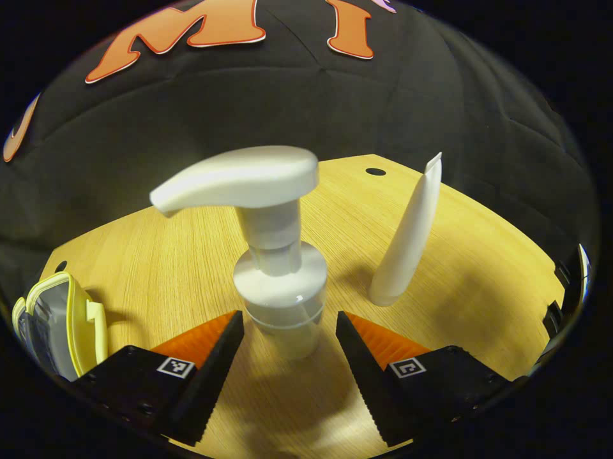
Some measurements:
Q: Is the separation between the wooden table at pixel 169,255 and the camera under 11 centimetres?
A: no
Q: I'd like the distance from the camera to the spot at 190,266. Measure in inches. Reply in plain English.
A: The distance between the lens and the spot at 190,266 is 9.6 inches.
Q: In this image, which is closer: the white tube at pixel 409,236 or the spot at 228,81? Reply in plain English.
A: Of the white tube at pixel 409,236 and the spot at 228,81, the lower depth value goes to the white tube at pixel 409,236.
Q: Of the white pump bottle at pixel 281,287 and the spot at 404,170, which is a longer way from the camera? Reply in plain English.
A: From the camera's viewpoint, the farther of the white pump bottle at pixel 281,287 and the spot at 404,170 is the spot at 404,170.
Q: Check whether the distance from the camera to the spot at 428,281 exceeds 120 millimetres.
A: yes
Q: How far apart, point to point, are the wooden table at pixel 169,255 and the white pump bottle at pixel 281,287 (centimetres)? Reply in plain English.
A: The segment joining the wooden table at pixel 169,255 and the white pump bottle at pixel 281,287 has a length of 25.6 centimetres.
